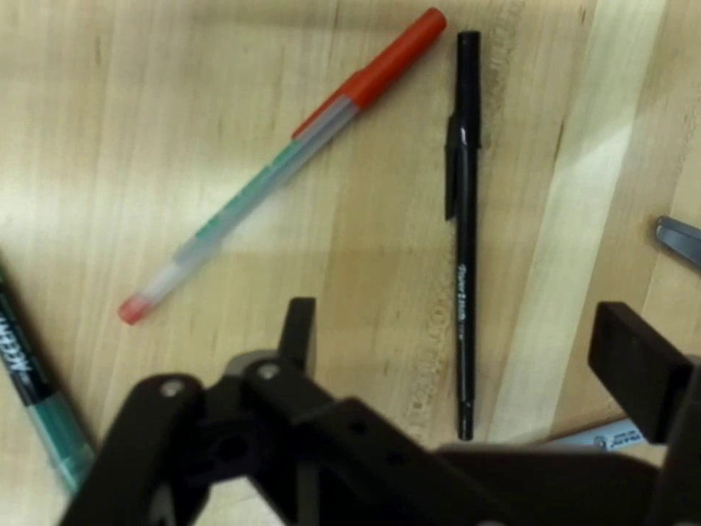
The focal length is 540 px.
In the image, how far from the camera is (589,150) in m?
0.208

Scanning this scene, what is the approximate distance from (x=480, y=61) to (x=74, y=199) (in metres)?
0.154

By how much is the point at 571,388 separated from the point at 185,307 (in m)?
0.162

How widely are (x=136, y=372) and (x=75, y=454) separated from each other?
35mm

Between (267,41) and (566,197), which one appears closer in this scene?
(267,41)

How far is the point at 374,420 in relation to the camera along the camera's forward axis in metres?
0.092

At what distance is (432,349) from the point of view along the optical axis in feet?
0.710

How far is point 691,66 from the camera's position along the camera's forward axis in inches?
8.13

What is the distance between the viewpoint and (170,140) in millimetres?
191

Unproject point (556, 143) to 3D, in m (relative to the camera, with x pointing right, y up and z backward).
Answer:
(0.080, 0.046, -0.206)

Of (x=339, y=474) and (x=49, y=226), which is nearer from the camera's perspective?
(x=339, y=474)

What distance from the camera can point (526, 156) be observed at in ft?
0.676

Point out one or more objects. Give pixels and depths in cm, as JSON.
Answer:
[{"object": "orange-red pen", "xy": [395, 62], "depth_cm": 18.3}, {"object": "green marker", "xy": [8, 336], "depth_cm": 18.8}, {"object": "black pen", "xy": [466, 241], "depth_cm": 20.2}]

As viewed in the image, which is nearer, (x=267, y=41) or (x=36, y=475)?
(x=267, y=41)

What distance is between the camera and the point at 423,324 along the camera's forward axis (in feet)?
0.702

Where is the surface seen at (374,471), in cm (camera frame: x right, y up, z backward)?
(0.4, -3.1, -8.0)

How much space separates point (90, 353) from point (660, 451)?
0.244 metres

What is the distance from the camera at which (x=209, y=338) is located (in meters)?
0.205
